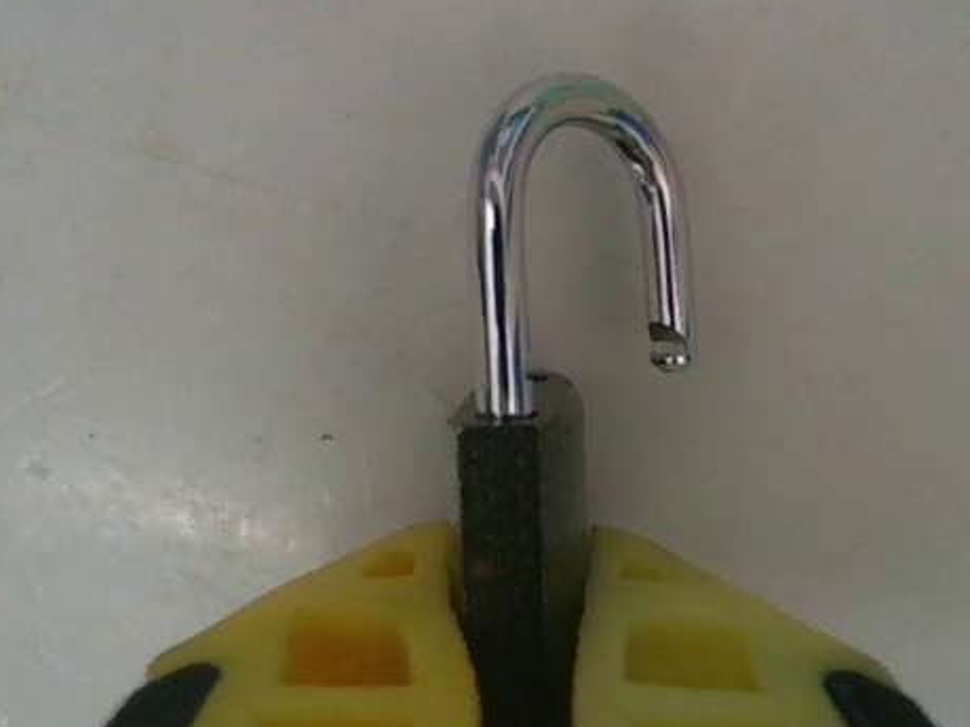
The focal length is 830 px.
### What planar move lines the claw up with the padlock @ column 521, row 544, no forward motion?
left by 0.0 in, up by 0.7 in

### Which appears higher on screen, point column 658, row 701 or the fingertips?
the fingertips

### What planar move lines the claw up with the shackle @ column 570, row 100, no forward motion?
right by 0.2 in, up by 2.1 in

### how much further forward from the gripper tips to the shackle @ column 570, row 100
about 0.4 in

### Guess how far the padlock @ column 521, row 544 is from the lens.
about 2.9 in

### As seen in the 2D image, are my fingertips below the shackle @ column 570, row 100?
yes

